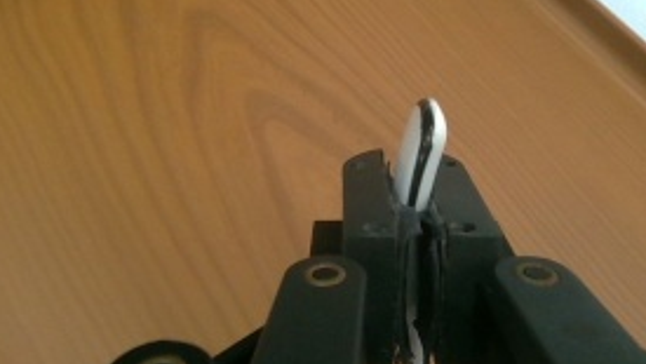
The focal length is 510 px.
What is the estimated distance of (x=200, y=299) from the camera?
6.96 inches

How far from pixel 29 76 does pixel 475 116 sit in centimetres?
18.4

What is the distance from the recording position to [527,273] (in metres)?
0.071

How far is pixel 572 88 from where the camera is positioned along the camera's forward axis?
0.184m

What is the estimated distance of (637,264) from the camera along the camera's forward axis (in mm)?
160

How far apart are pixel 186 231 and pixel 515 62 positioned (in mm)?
138

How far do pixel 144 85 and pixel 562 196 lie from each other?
6.49 inches

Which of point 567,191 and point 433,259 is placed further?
point 567,191

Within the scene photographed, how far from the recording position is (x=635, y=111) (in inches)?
6.98

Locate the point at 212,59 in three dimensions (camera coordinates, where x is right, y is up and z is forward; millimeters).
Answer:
(-45, 50, 209)

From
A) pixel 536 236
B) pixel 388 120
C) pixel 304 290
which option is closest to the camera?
pixel 304 290

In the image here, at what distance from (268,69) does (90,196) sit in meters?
0.082

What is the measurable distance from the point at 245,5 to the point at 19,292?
139mm

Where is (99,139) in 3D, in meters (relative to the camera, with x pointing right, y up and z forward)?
(-0.087, 0.017, 0.204)

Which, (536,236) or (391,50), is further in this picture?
(391,50)

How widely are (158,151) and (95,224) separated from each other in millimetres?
34

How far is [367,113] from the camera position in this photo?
0.191m

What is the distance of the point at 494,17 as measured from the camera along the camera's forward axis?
199 mm

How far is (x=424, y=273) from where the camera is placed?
0.278 feet

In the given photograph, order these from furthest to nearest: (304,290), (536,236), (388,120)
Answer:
1. (388,120)
2. (536,236)
3. (304,290)

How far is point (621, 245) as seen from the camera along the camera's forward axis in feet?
0.533

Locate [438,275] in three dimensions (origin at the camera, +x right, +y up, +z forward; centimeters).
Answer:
(1.8, -1.5, 7.9)

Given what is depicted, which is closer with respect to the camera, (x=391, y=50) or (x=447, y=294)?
(x=447, y=294)
